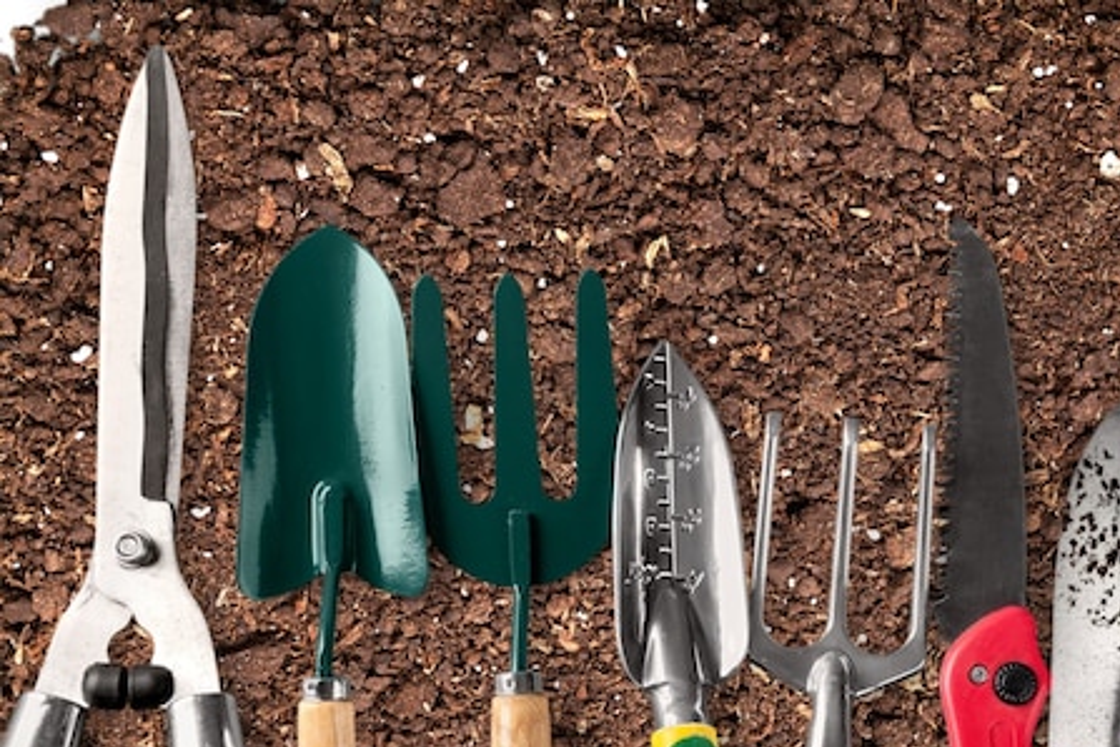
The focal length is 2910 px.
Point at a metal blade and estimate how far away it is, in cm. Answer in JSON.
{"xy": [149, 294], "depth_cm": 125.2}
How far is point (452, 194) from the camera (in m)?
1.29
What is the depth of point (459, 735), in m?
1.26
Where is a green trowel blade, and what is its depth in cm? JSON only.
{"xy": [329, 427], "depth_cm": 126.0}
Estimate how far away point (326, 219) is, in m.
1.29
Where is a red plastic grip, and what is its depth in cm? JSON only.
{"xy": [995, 715], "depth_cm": 125.3}
